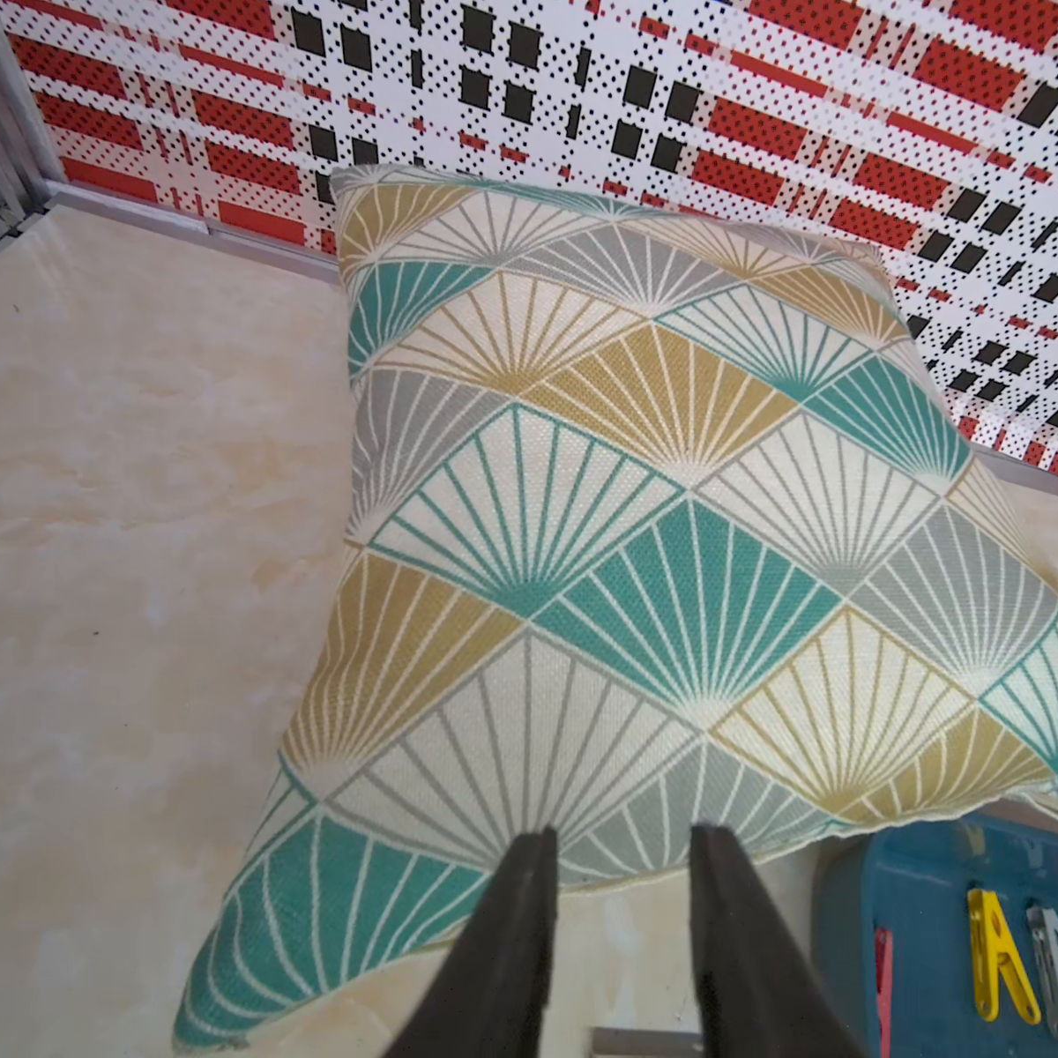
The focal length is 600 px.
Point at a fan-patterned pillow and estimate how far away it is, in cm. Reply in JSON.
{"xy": [633, 513], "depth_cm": 21.6}
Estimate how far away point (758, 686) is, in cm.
21.6
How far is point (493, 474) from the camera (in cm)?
21.5
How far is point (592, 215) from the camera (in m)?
0.31
